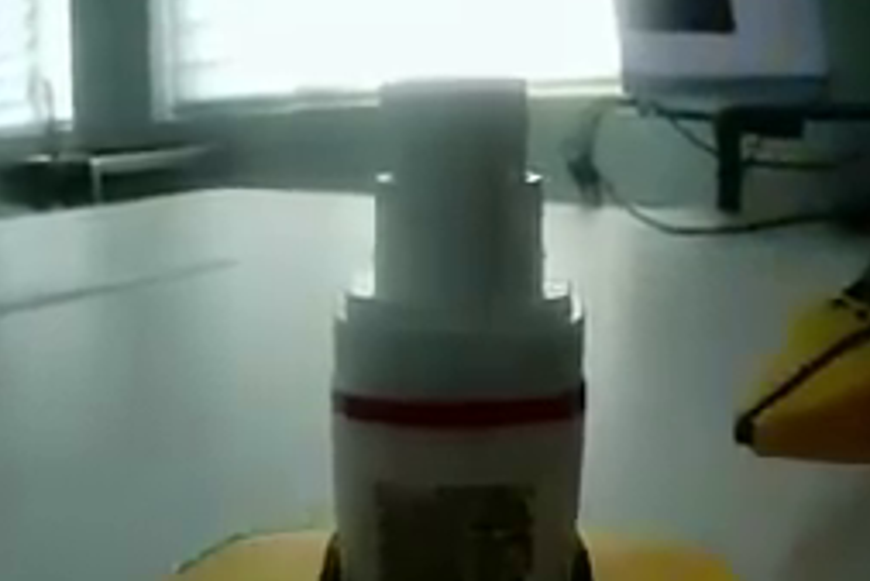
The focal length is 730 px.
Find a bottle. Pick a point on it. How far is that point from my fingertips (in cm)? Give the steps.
Where the fingertips would meet: at (410, 493), depth ≈ 12.4 cm
Bottle: at (459, 348), depth ≈ 7.3 cm
Ahead = object depth − fingertip depth = 7.3 − 12.4 = -5.1 cm
Right of the fingertips ≈ 0.6 cm
Down from the fingertips ≈ -3.7 cm
Straight-line distance = √(ahead² + right² + down²) = √((-5.1)² + 0.6² + (-3.7)²) = 6.3 cm
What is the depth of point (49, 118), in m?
2.81
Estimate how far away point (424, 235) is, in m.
0.08
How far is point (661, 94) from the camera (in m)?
0.91
